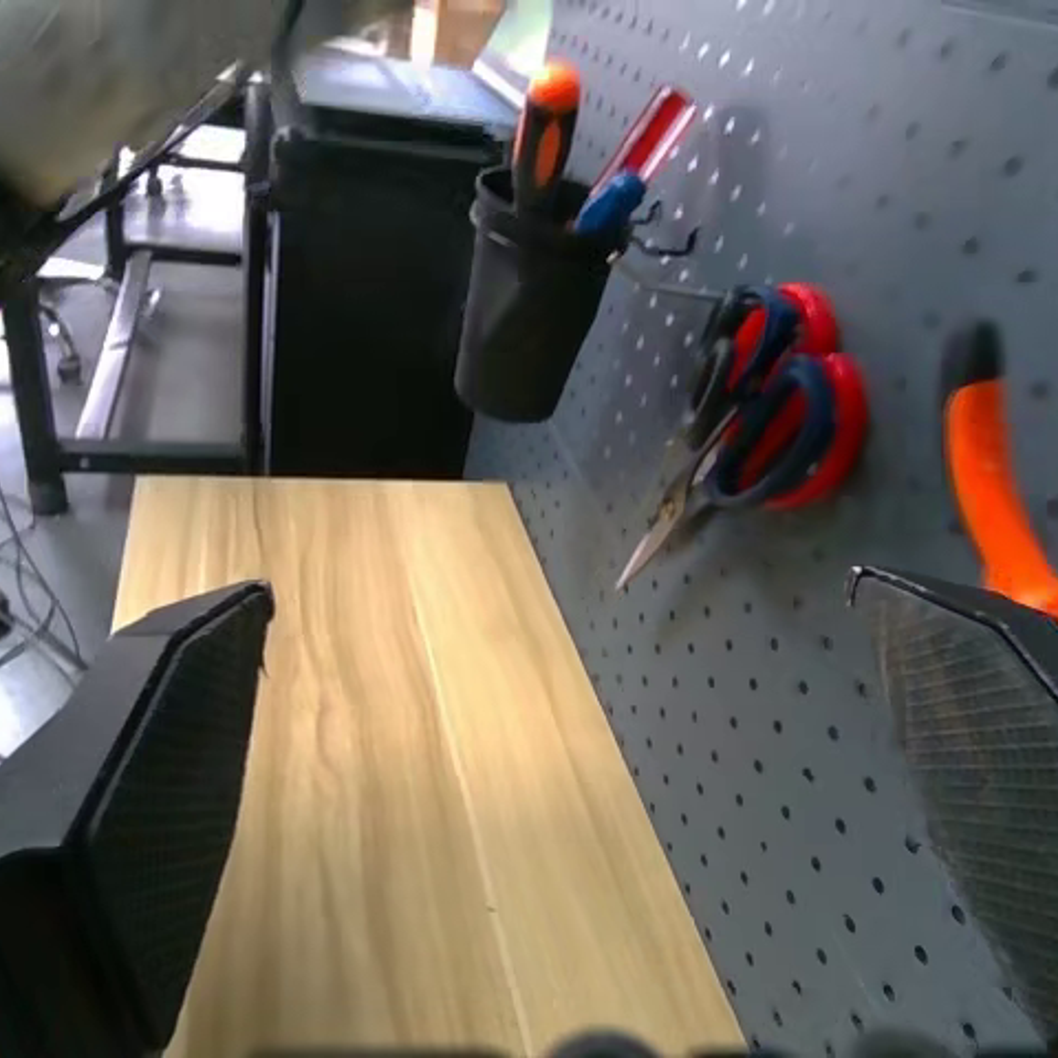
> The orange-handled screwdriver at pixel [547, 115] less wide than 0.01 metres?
nope
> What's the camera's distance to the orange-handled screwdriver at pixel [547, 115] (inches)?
about 14.2 inches
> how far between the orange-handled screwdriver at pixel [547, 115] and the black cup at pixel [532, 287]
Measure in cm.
about 8.1 centimetres
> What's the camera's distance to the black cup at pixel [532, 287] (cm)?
about 41.9 centimetres
